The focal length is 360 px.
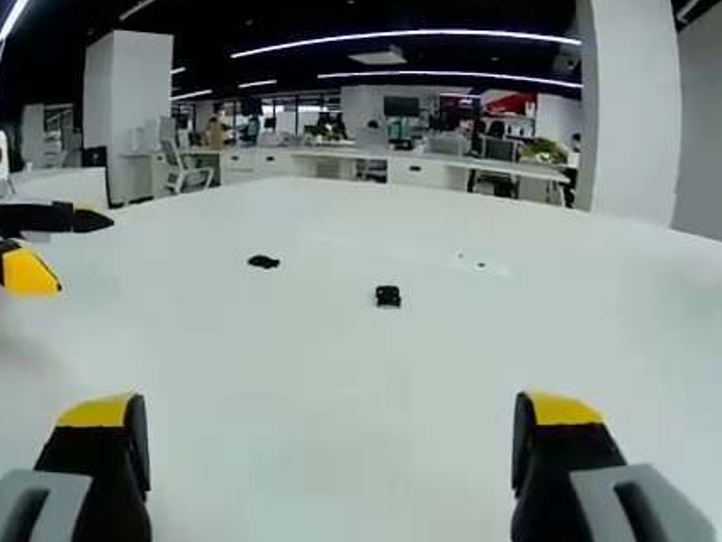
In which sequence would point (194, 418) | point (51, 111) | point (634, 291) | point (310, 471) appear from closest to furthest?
point (310, 471)
point (194, 418)
point (634, 291)
point (51, 111)

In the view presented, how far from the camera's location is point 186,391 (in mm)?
182

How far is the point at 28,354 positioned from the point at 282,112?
5.314 meters

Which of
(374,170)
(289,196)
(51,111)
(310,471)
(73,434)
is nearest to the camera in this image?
(73,434)

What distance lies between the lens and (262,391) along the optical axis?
0.628 ft

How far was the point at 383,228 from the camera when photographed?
0.537 m

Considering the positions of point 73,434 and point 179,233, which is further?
point 179,233

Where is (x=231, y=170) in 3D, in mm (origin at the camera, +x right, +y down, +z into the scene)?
(-1135, -883, 2942)

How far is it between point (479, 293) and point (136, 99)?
17.145ft

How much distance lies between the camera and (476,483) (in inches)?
5.36

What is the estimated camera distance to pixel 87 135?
3880mm

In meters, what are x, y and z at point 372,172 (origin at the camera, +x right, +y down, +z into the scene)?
(0.128, -0.993, 3.539)

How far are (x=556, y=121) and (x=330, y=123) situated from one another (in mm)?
3542

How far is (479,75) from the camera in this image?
15.708 feet

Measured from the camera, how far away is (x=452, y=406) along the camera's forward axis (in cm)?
18.7

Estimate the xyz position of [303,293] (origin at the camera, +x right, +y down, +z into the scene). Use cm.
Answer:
(-5.1, 2.0, 31.6)

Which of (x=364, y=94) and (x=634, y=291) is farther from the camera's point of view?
(x=364, y=94)

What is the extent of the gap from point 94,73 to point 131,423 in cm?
580.1

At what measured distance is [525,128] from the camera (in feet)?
16.072

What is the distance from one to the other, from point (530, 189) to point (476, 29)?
7.238ft

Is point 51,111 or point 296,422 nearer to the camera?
point 296,422

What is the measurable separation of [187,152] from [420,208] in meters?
3.244

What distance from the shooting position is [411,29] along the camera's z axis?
402.1cm
